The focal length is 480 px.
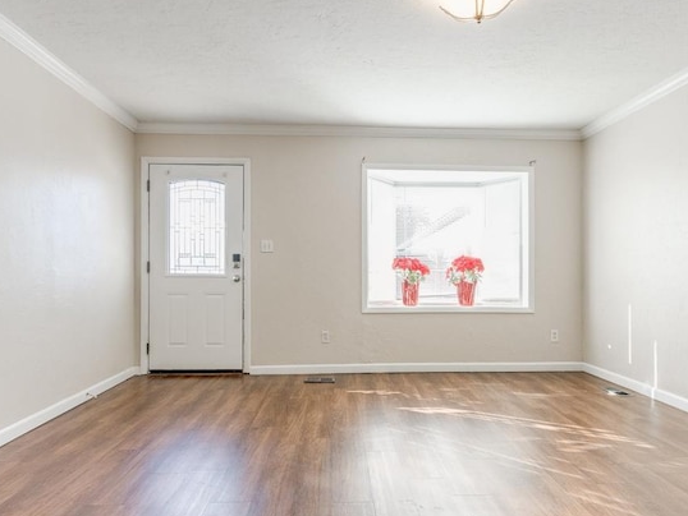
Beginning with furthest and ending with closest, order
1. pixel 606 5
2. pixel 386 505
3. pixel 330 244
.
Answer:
1. pixel 330 244
2. pixel 606 5
3. pixel 386 505

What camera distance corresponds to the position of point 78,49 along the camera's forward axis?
3.23 metres

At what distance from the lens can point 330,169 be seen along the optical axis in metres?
4.91

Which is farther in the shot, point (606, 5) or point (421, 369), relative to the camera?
point (421, 369)

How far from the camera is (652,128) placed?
151 inches

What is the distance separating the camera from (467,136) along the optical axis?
4955mm

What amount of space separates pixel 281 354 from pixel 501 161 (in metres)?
3.00

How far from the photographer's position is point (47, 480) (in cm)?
241

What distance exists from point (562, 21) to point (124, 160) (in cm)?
388

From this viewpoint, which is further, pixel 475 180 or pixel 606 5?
pixel 475 180

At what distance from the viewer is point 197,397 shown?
3956 mm

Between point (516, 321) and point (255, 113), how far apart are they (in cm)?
329

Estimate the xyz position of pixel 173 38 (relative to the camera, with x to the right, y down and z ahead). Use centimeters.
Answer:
(-105, -136, 303)

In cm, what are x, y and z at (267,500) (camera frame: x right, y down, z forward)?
(-33, 107, 215)

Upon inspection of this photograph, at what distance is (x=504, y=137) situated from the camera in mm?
4960

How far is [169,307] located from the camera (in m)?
4.89

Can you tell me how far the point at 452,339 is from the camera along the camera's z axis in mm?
4907

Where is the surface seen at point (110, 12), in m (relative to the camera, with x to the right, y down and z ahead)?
(-1.29, -1.36, 2.73)

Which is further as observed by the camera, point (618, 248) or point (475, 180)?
point (475, 180)

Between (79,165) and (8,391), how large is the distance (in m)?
1.76

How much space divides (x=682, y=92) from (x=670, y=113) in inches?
6.9

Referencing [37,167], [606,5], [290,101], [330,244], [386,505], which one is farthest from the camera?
[330,244]

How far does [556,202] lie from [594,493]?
11.2 feet
